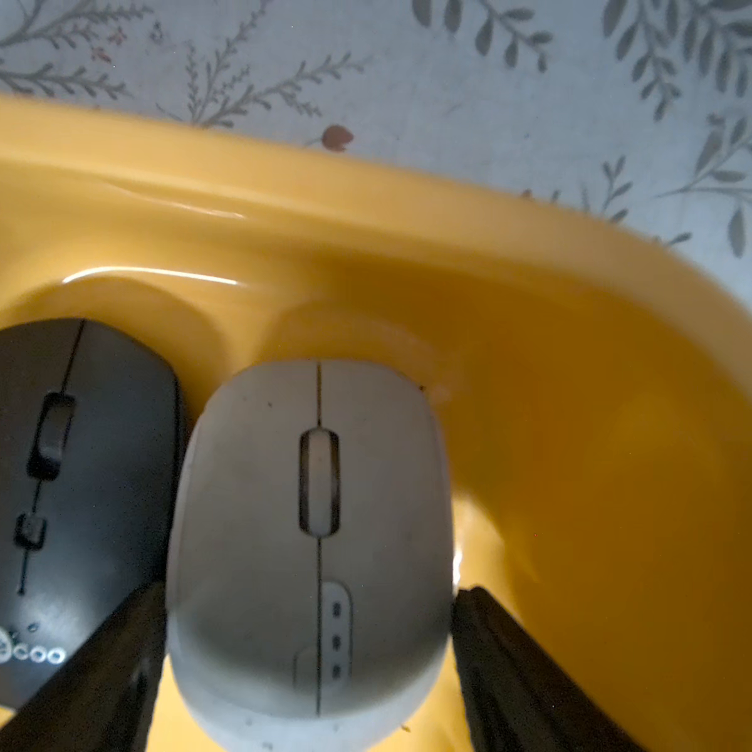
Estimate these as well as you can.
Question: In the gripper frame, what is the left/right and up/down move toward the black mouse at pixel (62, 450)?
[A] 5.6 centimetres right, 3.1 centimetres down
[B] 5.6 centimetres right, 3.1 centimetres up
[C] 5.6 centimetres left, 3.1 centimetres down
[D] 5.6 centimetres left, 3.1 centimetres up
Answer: D

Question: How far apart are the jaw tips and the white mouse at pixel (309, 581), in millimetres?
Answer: 15 millimetres

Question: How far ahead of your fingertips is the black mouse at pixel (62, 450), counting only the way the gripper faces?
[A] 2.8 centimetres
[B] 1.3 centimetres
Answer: B

